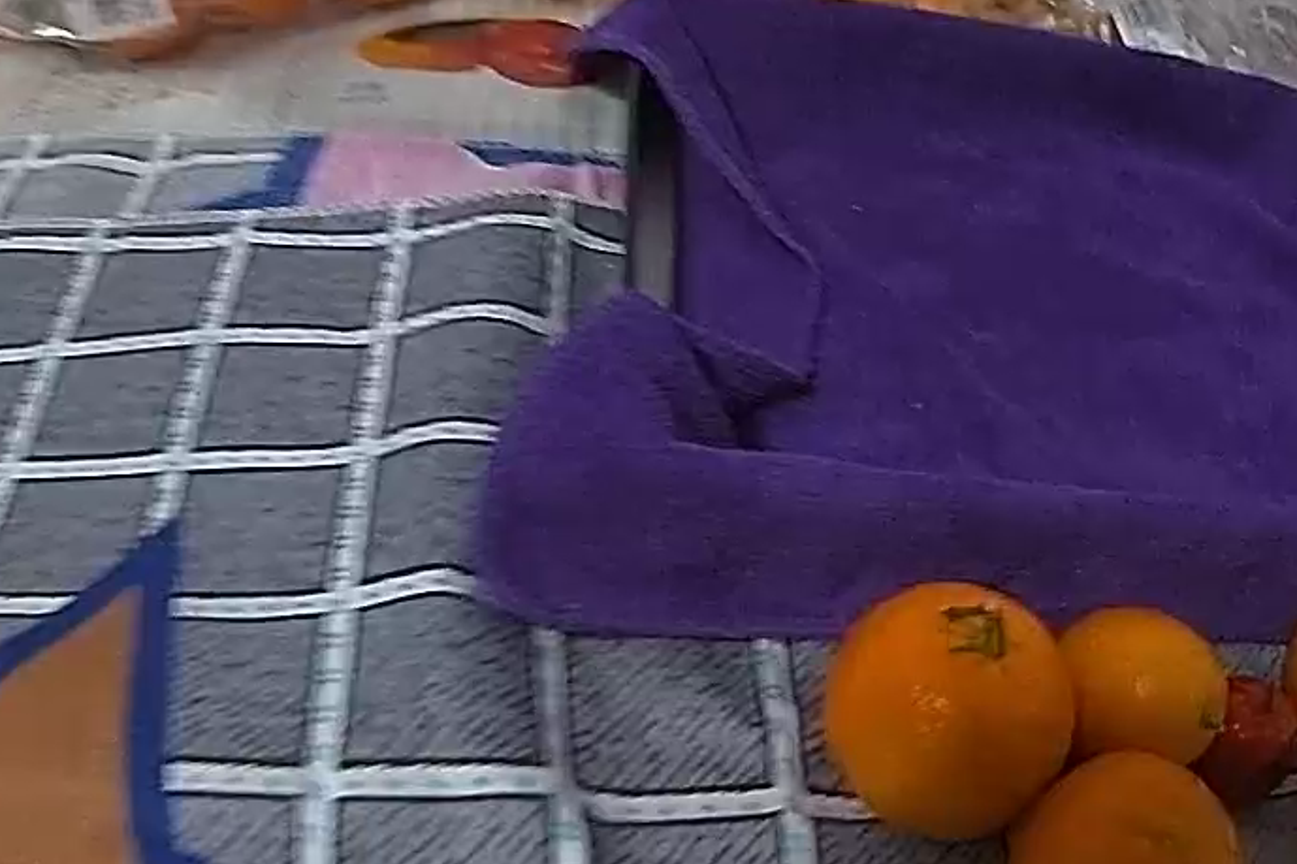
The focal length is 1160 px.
How much is the width of the large orange near x=944, y=695? 0.041 m.
What's nearer the camera in this picture, the purple cloth or the large orange near x=944, y=695? The large orange.
Roughly how far is the purple cloth near x=1058, y=320 from the large orange near x=944, y=695 in the actual scene? 0.145 m.
